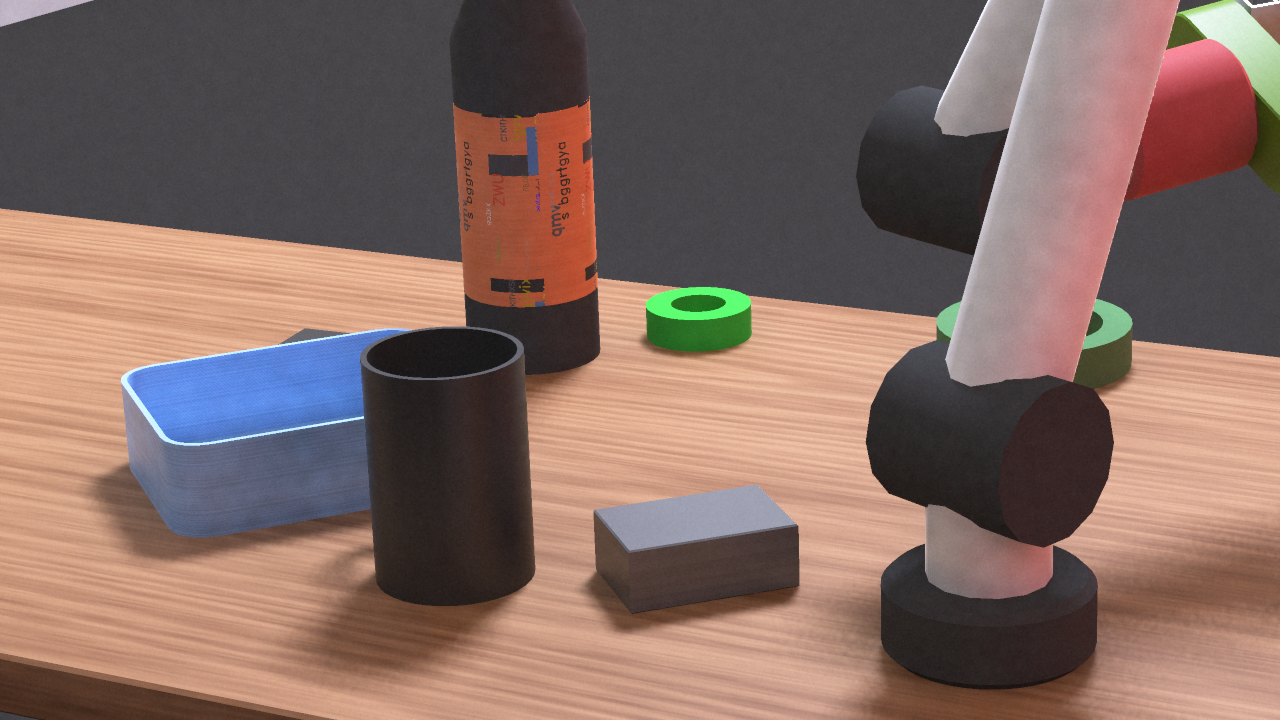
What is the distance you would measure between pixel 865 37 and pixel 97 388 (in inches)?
153.85

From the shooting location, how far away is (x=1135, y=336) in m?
3.738

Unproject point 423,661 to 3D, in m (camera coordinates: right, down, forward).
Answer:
(-0.095, 0.132, 1.266)

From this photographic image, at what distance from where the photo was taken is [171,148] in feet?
15.820

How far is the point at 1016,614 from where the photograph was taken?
1207 mm

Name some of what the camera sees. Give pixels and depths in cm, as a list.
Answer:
- tray [257,463]: 140.7 cm

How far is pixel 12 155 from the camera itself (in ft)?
15.802

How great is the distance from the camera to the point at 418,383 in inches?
50.64

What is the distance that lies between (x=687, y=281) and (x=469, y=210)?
2.432 m

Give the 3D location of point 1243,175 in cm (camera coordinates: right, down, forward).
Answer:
(92.8, -28.4, 443.3)

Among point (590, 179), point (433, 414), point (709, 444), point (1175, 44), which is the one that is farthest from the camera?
point (590, 179)

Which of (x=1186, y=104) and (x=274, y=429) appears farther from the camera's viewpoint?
(x=274, y=429)

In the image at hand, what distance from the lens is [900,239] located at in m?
4.181

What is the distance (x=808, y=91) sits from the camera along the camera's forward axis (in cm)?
503.4

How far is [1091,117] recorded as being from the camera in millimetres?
1190

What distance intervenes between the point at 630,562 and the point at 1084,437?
21.8 centimetres

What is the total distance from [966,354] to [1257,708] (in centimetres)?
18.9

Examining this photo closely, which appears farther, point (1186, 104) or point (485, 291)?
point (485, 291)
